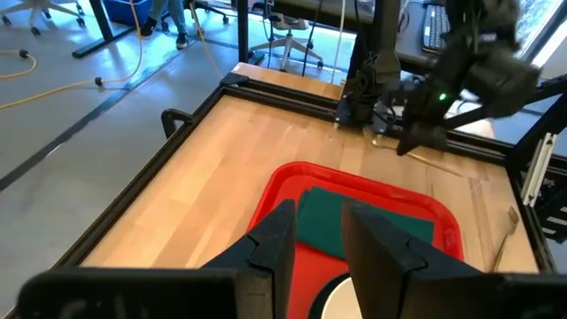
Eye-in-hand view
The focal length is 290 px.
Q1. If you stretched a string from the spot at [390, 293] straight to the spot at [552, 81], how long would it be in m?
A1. 0.70 metres.

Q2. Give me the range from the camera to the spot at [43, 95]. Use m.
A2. 2.04 metres.

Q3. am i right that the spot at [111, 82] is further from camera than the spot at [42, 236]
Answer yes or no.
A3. Yes.

